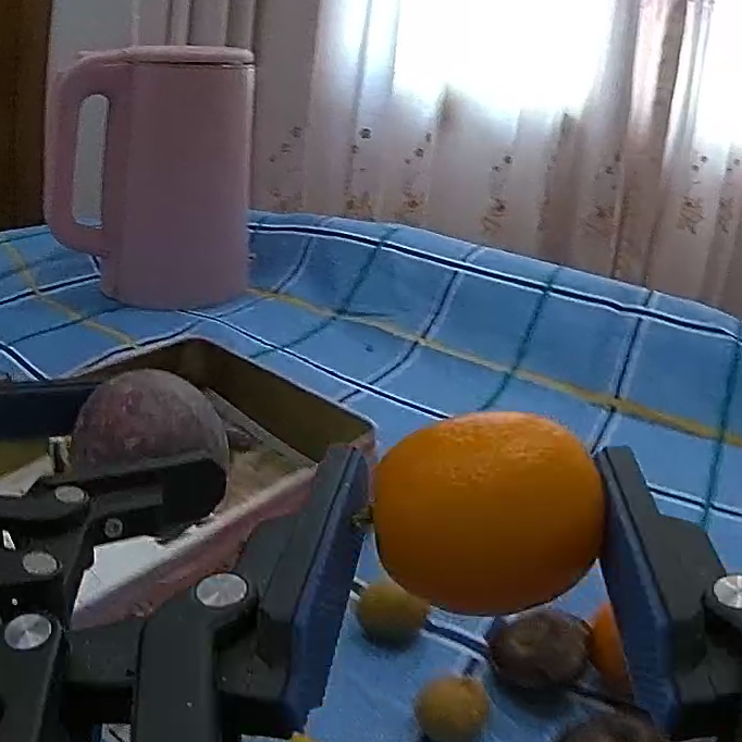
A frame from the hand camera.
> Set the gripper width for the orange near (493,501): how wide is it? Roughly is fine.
0.04 metres.
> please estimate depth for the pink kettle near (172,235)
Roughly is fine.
0.50 metres.
